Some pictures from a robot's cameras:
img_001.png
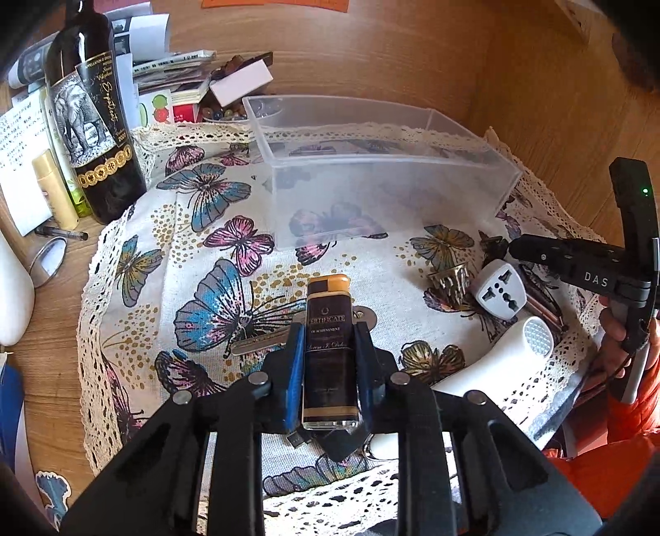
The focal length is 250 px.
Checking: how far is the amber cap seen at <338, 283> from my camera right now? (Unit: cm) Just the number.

13

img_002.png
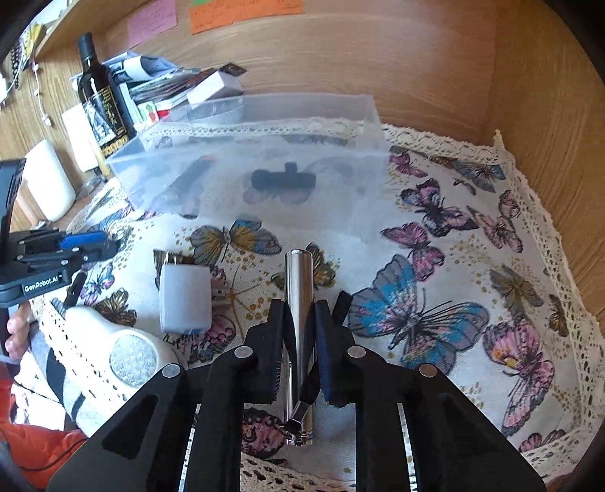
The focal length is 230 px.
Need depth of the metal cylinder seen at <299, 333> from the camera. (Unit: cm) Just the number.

11

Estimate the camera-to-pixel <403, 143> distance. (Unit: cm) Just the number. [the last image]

27

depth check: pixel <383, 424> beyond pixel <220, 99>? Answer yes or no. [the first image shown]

No

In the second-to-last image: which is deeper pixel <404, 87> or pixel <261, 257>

pixel <404, 87>

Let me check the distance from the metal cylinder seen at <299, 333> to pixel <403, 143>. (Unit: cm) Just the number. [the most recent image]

29

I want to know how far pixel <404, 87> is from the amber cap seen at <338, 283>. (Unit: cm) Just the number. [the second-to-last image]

43

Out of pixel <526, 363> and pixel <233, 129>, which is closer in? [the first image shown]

pixel <526, 363>

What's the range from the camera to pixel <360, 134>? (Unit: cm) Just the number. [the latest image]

29

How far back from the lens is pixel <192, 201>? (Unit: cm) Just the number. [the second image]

19

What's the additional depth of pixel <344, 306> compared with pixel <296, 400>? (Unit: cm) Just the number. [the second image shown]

4

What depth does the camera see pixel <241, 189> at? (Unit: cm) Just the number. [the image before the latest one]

21

